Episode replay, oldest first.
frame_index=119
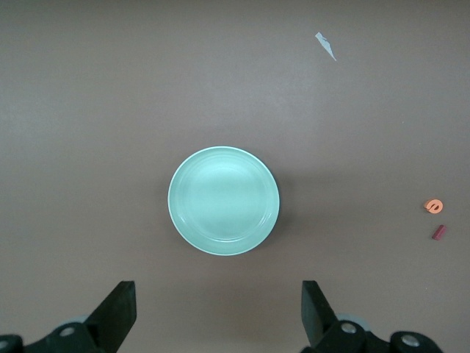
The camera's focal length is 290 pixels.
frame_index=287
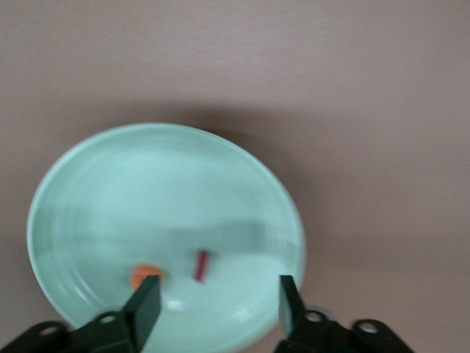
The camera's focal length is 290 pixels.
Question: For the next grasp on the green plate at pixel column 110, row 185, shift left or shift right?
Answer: Left

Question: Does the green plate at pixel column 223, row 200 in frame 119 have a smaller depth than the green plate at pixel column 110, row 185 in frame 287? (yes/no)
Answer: No

